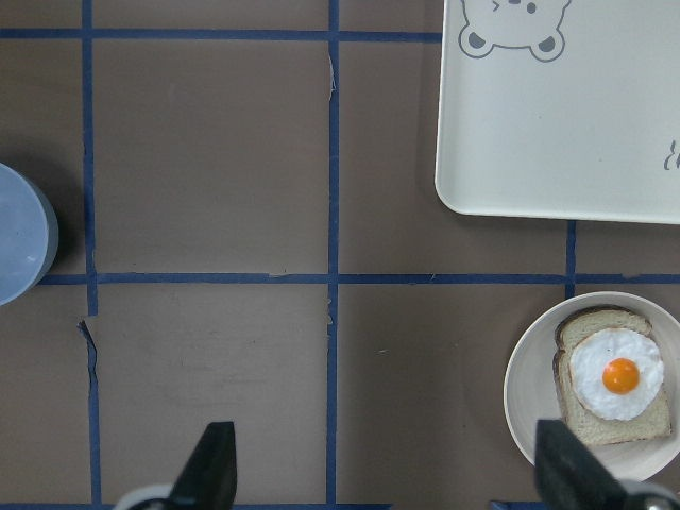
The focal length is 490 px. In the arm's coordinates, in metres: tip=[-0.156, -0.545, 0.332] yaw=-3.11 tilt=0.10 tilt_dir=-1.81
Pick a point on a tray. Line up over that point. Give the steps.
Tray: pixel (560, 96)
Spot straight below the gripper: (349, 310)
Offset right in the picture ~ 0.212 m
Offset up in the picture ~ 0.208 m
Picture right, in the arm's axes = (cos(yaw), sin(yaw)) = (cos(-3.11), sin(-3.11)) = (-1.000, -0.032)
Picture up, in the arm's axes = (-sin(yaw), cos(yaw)) = (0.032, -1.000)
Move = offset right * picture right + offset up * picture up = 0.212 * (-1.000, -0.032) + 0.208 * (0.032, -1.000) = (-0.205, -0.215) m
Goal = tip + move = (-0.156, -0.545) + (-0.205, -0.215) = (-0.361, -0.760) m
Length of the move = sqrt((-0.205)**2 + (-0.215)**2) = 0.297 m
Already lined up (within 0.02 m)? 0.297 >= 0.02, so no
